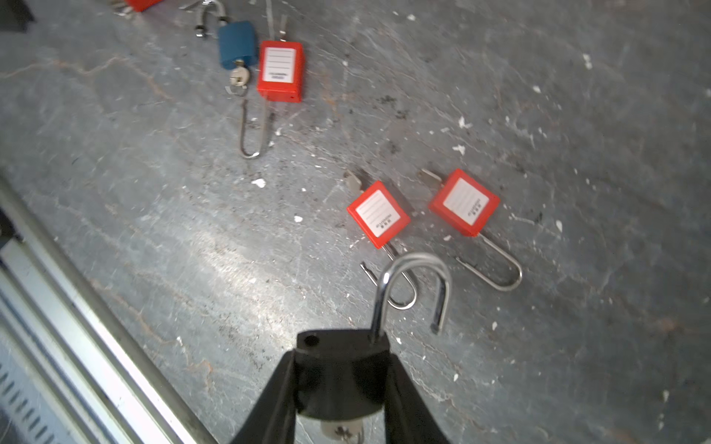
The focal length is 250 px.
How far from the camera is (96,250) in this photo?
257 millimetres

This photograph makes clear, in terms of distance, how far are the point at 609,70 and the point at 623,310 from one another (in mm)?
207

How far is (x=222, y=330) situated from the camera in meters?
0.244

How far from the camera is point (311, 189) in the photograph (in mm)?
246

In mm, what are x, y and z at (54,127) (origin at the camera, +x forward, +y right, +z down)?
(268, -306, -96)

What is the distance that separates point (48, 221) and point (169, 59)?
205 mm

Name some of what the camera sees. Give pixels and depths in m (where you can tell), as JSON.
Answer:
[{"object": "grey floor", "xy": [577, 115], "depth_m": 0.235}, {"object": "key", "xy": [343, 430]}, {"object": "black padlock", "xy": [338, 380], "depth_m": 0.079}]

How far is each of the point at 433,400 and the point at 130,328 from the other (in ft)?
0.988

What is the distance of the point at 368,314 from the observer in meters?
0.236

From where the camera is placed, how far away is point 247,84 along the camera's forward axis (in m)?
0.256

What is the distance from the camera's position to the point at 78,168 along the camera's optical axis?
0.263 metres

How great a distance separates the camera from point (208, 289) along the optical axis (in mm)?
247

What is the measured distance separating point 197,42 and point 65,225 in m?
0.226

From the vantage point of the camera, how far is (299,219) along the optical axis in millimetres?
245

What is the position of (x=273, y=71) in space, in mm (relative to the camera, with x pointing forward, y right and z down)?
(233, -62, -132)
